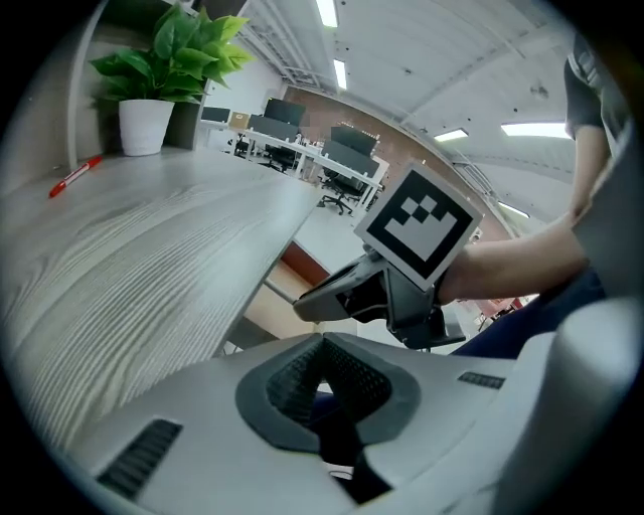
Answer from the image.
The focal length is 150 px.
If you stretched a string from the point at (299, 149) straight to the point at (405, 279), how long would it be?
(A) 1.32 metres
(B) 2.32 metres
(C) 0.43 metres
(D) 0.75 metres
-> (B)
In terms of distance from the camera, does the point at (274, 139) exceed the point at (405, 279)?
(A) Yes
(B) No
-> (A)
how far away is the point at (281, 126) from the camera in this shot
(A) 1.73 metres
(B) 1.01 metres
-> (A)
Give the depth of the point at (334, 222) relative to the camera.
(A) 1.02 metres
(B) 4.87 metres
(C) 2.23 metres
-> (C)
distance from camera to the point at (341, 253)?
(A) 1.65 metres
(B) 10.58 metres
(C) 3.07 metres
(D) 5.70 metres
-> (A)
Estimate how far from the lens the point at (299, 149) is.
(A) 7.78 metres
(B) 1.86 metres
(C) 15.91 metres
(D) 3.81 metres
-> (B)
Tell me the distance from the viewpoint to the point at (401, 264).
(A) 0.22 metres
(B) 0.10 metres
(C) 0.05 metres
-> (B)
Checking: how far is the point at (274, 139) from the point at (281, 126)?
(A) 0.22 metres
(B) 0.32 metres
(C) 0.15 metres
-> (A)
